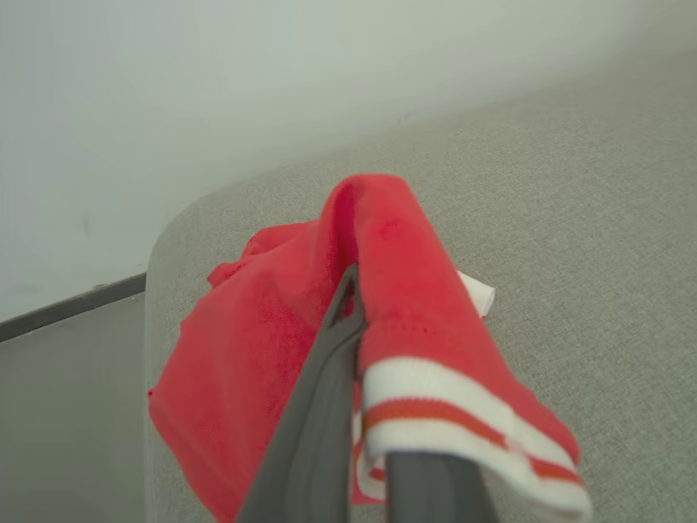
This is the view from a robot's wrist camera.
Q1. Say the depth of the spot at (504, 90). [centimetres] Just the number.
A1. 64

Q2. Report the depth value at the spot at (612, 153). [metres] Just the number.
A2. 0.33

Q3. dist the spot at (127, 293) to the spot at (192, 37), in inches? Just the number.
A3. 20

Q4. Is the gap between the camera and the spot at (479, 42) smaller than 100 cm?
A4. yes

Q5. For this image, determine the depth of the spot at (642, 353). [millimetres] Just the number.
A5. 215

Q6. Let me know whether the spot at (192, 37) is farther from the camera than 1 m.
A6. no

